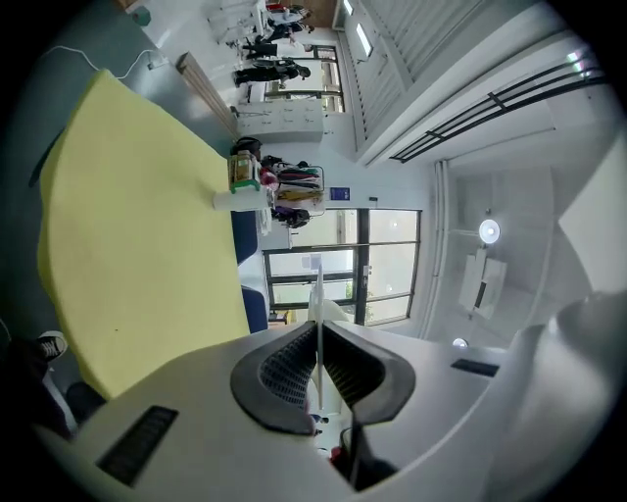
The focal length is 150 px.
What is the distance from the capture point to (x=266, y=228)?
2279mm

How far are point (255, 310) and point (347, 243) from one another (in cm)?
314.6

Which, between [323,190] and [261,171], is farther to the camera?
[323,190]

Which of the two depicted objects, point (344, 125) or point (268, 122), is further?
point (344, 125)

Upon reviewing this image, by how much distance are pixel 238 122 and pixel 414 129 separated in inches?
126.16

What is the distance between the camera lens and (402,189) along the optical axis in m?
3.313

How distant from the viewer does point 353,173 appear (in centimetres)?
311.3

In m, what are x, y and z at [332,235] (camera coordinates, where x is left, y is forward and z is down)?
(-0.427, 3.610, -0.336)

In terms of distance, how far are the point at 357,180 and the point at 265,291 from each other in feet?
11.286

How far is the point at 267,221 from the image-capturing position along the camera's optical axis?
226.5 cm

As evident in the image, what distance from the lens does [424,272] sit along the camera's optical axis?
12.402ft

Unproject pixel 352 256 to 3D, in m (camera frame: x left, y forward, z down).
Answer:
(-0.962, 3.780, 0.183)

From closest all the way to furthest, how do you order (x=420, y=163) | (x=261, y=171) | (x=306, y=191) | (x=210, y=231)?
(x=210, y=231) < (x=261, y=171) < (x=306, y=191) < (x=420, y=163)

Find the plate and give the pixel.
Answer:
(319, 306)

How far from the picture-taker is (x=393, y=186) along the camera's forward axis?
3273 mm

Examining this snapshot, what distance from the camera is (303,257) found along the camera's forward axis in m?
3.644

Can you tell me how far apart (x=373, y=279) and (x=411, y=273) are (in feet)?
4.455

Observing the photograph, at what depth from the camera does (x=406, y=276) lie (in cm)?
405.3
